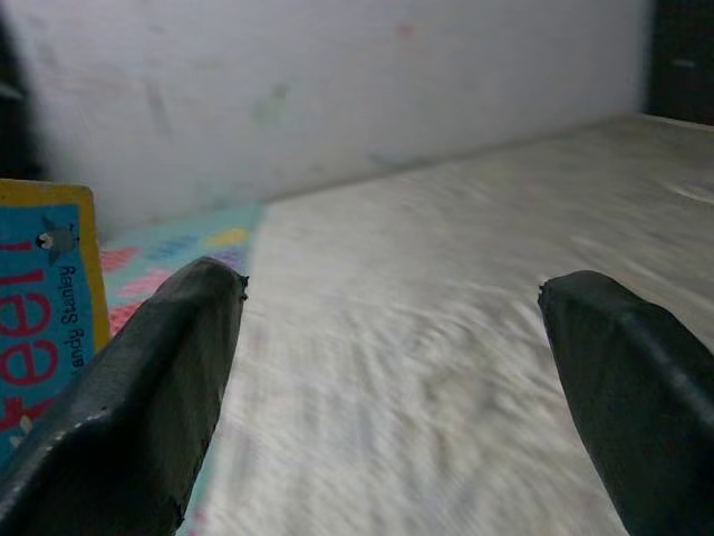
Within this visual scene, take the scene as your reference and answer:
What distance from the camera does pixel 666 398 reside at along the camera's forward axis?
6.4 centimetres

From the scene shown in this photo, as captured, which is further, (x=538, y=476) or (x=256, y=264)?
(x=256, y=264)

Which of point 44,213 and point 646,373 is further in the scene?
point 44,213

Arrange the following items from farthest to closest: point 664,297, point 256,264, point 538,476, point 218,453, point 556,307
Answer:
point 256,264 → point 664,297 → point 218,453 → point 538,476 → point 556,307

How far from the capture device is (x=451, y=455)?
45.6 cm

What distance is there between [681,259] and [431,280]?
372 mm

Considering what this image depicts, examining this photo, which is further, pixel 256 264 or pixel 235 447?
pixel 256 264

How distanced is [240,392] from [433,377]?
257 mm

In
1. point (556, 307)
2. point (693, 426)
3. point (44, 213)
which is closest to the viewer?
point (693, 426)

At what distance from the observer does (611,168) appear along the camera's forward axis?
1.037 meters

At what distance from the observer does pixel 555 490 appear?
0.401m

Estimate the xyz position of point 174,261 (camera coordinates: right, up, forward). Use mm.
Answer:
(-418, 6, 1044)

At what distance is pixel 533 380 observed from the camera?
1.705ft

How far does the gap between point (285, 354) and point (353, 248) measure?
330mm

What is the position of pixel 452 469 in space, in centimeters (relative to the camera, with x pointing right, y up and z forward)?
(9.4, -19.9, 44.0)

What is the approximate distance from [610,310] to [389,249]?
0.815m

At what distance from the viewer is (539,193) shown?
99.0cm

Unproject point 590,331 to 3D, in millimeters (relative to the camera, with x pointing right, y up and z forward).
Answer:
(43, -12, 83)

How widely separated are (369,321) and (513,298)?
0.217 meters

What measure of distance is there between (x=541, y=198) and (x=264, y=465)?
77.3 centimetres

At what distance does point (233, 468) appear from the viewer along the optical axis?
0.496 metres

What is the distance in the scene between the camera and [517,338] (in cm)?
58.7

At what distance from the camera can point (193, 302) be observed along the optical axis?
0.077 m
